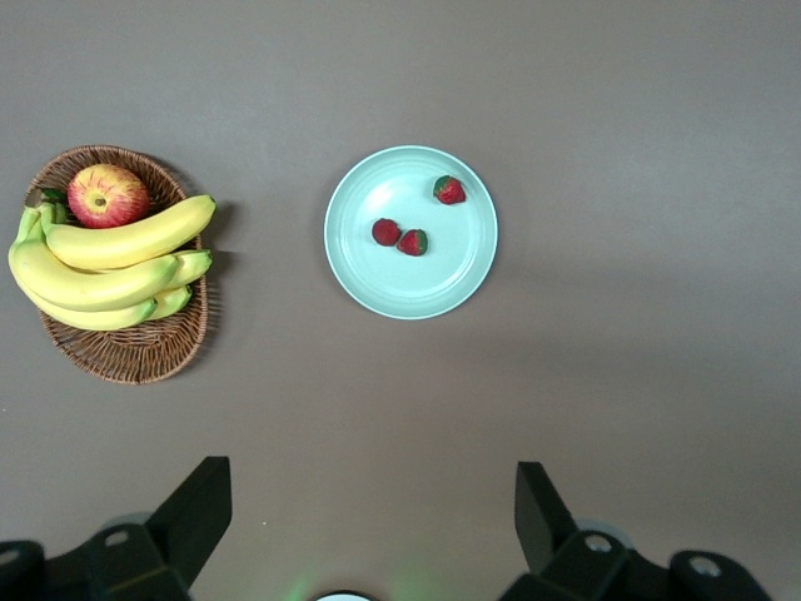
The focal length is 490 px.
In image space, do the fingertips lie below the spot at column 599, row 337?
yes
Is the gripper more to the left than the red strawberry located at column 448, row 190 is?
yes
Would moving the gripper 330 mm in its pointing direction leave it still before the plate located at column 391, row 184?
yes
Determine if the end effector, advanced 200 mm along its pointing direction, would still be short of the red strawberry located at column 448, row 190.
yes
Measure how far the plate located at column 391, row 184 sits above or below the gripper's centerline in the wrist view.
up 167 mm
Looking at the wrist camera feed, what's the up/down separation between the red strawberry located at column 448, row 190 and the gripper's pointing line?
up 156 mm
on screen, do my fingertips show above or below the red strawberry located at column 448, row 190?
below
